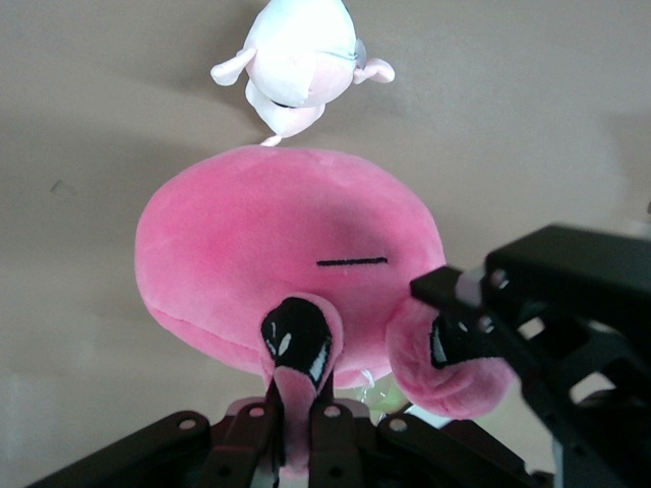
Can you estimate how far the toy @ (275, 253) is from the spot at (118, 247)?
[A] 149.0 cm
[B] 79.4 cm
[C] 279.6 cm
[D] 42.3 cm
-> [D]
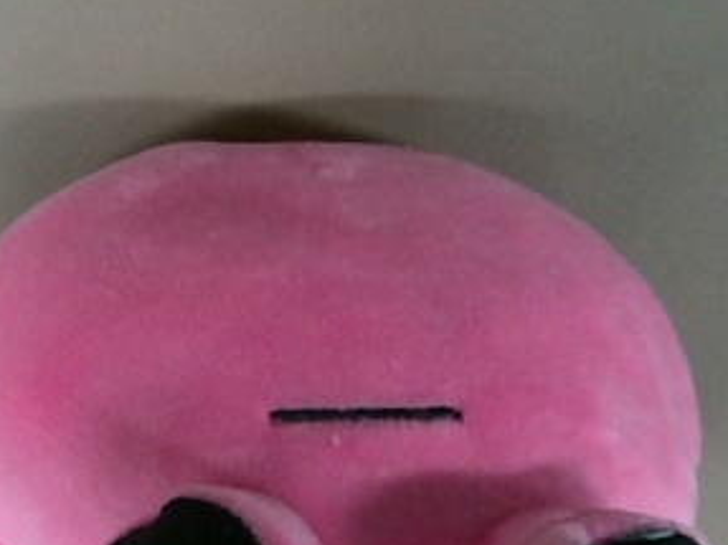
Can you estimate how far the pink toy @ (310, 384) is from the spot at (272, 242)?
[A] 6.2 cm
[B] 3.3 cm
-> [B]
